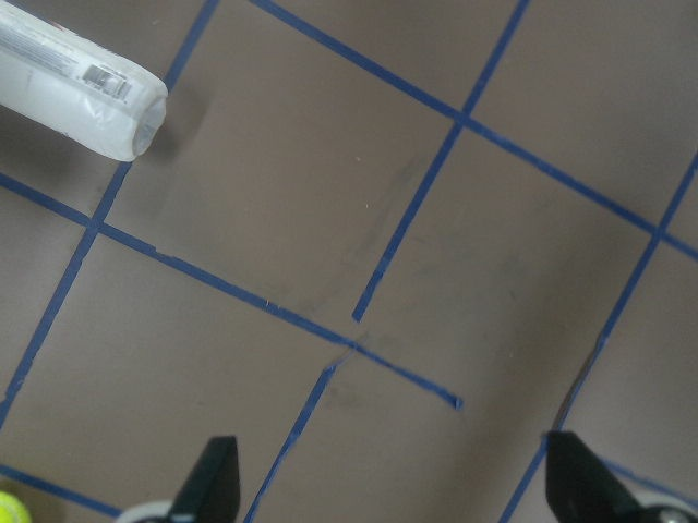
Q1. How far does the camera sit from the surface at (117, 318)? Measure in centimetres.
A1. The depth is 45.0 centimetres.

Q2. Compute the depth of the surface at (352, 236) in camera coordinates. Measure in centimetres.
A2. The depth is 46.9 centimetres.

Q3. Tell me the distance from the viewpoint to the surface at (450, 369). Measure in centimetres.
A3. Looks like 49.4 centimetres.

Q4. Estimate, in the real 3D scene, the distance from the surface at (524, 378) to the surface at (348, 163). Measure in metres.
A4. Looks like 0.274 metres.

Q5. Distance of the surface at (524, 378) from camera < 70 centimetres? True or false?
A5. True.

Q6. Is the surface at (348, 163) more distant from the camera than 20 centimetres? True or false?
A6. True.

